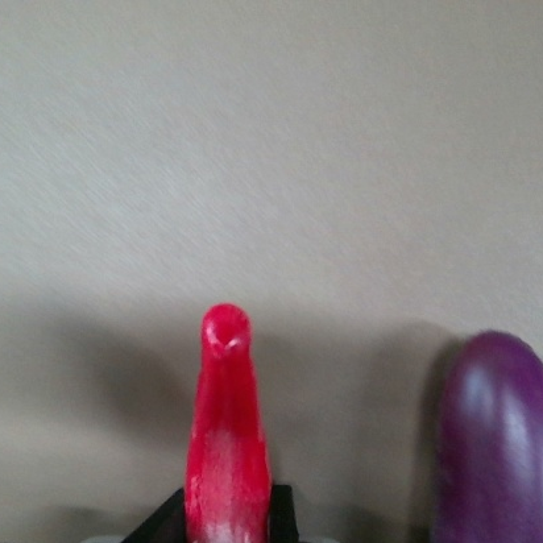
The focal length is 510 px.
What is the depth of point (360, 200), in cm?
15.7
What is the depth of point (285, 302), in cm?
15.6
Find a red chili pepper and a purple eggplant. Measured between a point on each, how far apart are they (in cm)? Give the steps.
Red chili pepper: pixel (227, 471), depth ≈ 12.7 cm
Purple eggplant: pixel (509, 517), depth ≈ 13.4 cm
Difference in the image plane ≈ 7.5 cm
Depth difference = 13.4 − 12.7 = 0.7 cm
Distance = √(difference in the image plane² + depth difference²) = √(7.5² + 0.7²) = 7.5 cm
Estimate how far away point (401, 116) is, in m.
0.156
